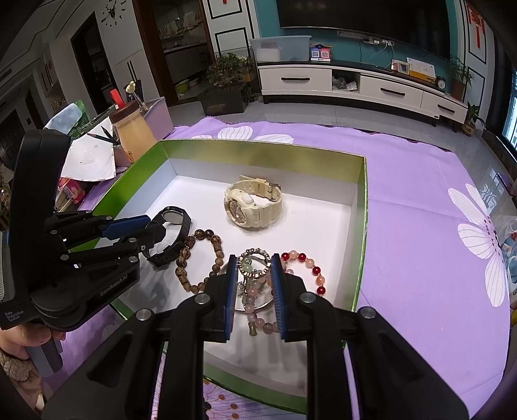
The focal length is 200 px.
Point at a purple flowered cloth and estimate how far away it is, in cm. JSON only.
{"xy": [404, 191], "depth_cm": 22.2}
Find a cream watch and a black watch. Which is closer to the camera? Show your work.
Cream watch: at (241, 207), depth ≈ 19.6 cm
Black watch: at (173, 215), depth ≈ 22.6 cm
Compare the depths: 19.6 < 22.6
Closer to the camera: cream watch
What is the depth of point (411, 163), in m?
0.257
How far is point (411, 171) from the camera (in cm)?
24.6
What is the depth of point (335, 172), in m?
0.193
